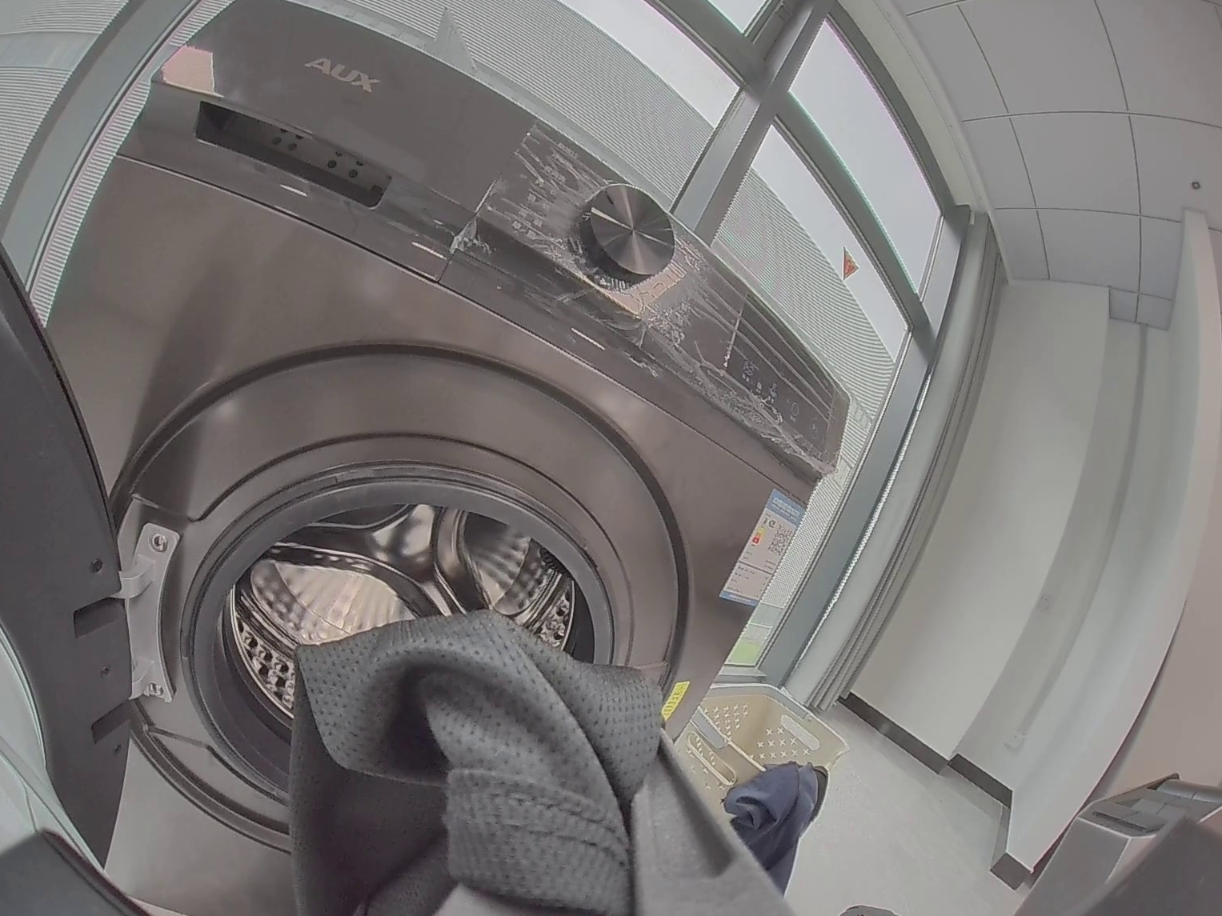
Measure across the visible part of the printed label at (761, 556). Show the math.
Actual size: about 11.4 cm
Edges: (738, 602), (791, 498)
Apparent size = sqrt((791 - 738)^2 + (602 - 498)^2) = 117 px
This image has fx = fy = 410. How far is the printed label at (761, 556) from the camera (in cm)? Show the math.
Distance from the camera = focal length * actual size / apparent size = 410 * 11.4 / 117 = 39.9 cm
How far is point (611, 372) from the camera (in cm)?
25.6
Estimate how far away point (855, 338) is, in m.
1.55
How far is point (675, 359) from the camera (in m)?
0.27
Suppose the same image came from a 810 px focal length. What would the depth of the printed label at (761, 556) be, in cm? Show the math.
Distance from the camera = focal length * actual size / apparent size = 810 * 11.4 / 117 = 78.9 cm
